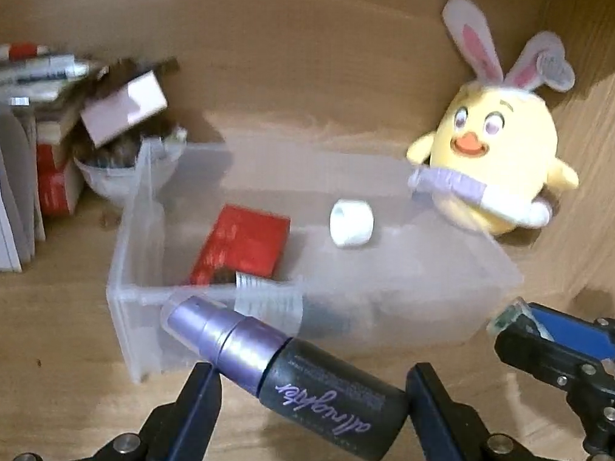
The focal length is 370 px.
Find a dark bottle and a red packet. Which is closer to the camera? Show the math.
Dark bottle: at (360, 413), depth ~ 10.4 cm
Red packet: at (245, 241), depth ~ 27.6 cm
Comparison: 10.4 < 27.6
Closer to the camera: dark bottle
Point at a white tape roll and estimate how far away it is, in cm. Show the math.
Location: (350, 221)
Endpoints: (351, 200), (351, 246)
Size in the image = 246 - 200 = 46 px
True size ~ 4.1 cm
Distance from the camera = focal length * true size / size in the image = 370 * 4.1 / 46 = 33.0 cm
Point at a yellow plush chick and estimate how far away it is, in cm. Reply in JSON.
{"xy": [495, 134], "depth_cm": 33.3}
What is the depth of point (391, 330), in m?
0.241
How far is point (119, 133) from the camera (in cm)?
27.3
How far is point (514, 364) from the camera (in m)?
0.157
